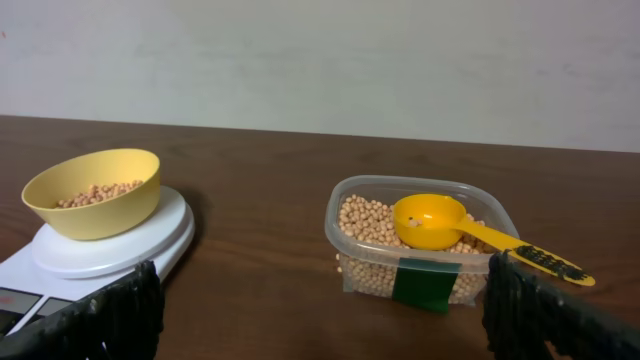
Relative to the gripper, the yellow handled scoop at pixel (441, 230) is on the right.
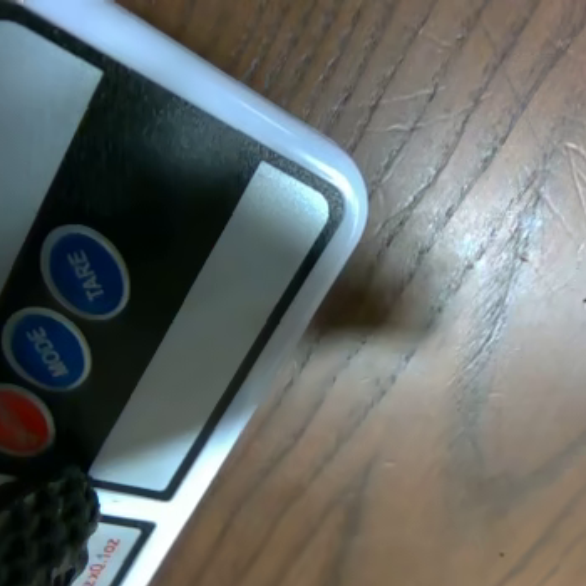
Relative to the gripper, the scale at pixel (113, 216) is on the left.
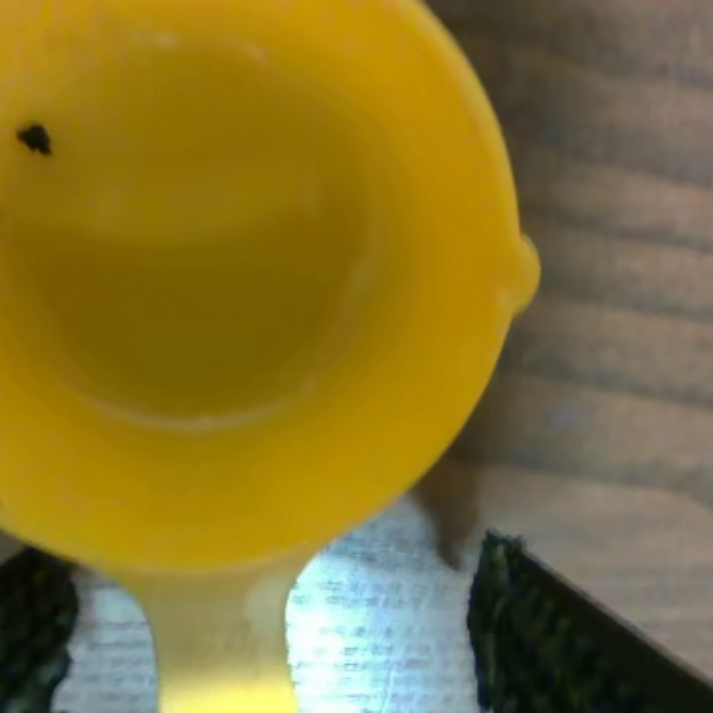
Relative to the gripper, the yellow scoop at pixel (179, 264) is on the left.
